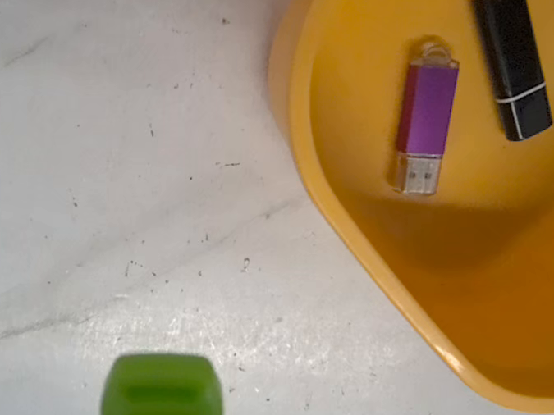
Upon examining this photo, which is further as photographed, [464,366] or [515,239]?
[515,239]

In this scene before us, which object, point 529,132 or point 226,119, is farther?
point 529,132

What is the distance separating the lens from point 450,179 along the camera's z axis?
0.778 feet

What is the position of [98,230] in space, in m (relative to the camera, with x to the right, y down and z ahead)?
(-0.070, 0.009, 0.206)

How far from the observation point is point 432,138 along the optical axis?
0.221 metres

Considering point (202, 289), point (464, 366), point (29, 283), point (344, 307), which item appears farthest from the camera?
point (344, 307)

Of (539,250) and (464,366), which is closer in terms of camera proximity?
(464,366)

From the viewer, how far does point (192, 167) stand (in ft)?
0.689

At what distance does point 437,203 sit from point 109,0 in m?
0.148

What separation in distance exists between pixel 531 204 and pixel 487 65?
60mm

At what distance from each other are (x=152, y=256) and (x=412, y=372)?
5.08 inches

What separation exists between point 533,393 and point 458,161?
8.3cm

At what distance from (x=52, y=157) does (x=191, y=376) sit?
0.137m

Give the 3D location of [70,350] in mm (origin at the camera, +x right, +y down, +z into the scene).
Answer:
(-85, 55, 216)

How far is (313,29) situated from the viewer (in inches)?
5.55

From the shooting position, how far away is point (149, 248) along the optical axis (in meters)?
0.214

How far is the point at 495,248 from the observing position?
25.2cm

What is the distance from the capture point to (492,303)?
0.792 ft

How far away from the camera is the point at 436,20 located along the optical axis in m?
0.217

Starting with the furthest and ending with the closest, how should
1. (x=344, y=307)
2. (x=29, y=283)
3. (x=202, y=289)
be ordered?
1. (x=344, y=307)
2. (x=202, y=289)
3. (x=29, y=283)

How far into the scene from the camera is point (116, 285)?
21.4 centimetres

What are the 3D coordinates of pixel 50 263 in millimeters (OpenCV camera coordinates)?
(-89, 21, 204)
